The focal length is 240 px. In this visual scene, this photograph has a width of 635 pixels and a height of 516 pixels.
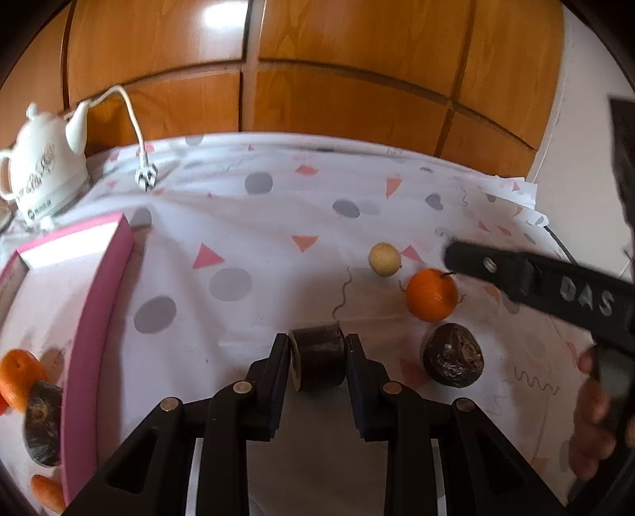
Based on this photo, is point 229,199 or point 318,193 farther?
point 318,193

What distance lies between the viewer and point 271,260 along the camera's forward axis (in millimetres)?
180

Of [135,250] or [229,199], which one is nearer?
[135,250]

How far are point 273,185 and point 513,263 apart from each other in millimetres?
235

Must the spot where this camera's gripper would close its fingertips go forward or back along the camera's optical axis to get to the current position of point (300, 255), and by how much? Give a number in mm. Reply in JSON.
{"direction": "forward", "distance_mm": 59}

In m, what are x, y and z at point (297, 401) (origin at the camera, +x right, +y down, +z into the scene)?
(-0.009, 0.063, 0.111)

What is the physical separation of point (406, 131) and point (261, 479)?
513 mm

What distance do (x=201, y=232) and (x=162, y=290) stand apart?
0.213ft

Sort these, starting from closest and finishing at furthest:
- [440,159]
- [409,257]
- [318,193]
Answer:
[409,257]
[318,193]
[440,159]

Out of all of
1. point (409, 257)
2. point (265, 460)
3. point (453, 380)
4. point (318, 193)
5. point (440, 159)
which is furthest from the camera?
point (440, 159)

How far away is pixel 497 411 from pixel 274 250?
205 millimetres

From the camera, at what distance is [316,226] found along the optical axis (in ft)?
0.725

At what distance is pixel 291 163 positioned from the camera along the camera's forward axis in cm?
31.5

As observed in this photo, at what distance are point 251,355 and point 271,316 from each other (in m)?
0.030

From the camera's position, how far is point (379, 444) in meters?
0.098

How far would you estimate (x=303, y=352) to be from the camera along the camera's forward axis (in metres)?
0.103

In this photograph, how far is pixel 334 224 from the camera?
0.229 metres

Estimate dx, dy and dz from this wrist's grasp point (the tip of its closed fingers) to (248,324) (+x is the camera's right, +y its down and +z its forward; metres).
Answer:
(-0.039, -0.006, 0.009)

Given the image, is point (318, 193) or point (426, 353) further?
point (318, 193)

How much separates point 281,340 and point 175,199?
0.610 ft

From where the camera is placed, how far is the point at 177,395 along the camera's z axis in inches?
3.89

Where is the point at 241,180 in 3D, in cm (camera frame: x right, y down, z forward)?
(-8.0, -10.6, 24.6)

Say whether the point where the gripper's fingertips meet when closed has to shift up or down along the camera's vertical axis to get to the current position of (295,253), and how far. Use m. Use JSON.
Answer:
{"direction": "up", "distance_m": 0.053}

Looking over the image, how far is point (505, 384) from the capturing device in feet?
0.410

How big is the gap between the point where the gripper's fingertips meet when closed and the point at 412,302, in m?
0.074

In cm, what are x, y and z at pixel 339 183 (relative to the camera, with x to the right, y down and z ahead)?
(2.9, -10.8, 26.8)

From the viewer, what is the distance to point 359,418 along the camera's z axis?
7.2cm
